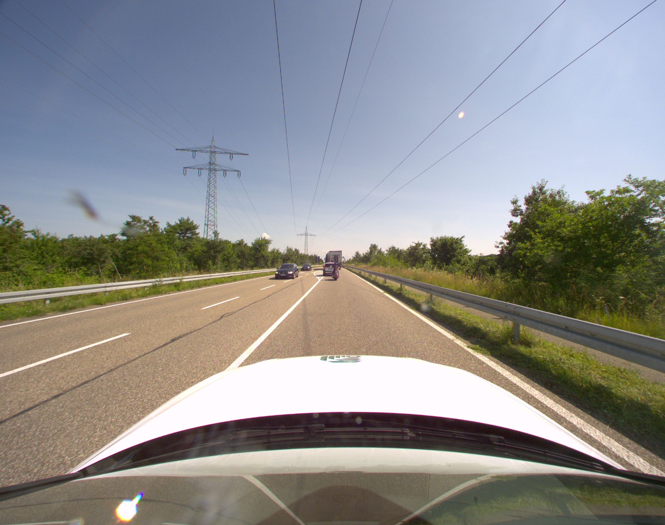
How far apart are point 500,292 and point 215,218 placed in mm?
67704

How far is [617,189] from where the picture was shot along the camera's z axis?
9.16 metres

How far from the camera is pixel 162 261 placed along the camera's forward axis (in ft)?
73.7

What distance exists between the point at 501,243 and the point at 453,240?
10.9 m

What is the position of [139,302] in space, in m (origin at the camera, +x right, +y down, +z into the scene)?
(-7.93, 1.63, 9.96)

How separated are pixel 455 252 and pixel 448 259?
1.35m

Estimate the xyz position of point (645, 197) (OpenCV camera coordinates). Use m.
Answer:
(8.98, -1.84, 7.26)

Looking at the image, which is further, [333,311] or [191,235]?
[191,235]

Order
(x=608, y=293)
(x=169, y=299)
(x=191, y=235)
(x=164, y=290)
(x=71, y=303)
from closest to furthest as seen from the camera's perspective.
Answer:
(x=608, y=293)
(x=71, y=303)
(x=169, y=299)
(x=164, y=290)
(x=191, y=235)

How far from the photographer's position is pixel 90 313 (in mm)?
7887

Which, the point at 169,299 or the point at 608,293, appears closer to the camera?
the point at 608,293

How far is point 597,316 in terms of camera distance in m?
6.16

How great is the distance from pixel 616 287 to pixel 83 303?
55.7 feet

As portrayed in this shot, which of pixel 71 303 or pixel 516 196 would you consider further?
pixel 516 196

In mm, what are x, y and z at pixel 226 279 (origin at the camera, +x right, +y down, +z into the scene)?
(-8904, 1501, 20055)

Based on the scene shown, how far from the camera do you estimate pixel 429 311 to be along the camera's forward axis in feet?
23.7

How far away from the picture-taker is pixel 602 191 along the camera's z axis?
7.62m

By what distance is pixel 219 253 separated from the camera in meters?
31.3

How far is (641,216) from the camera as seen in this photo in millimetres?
7866

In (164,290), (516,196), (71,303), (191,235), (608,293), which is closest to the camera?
(608,293)

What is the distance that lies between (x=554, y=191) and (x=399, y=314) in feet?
63.5

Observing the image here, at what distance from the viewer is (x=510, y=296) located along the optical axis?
9258 mm

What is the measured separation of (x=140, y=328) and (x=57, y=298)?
18.8 ft
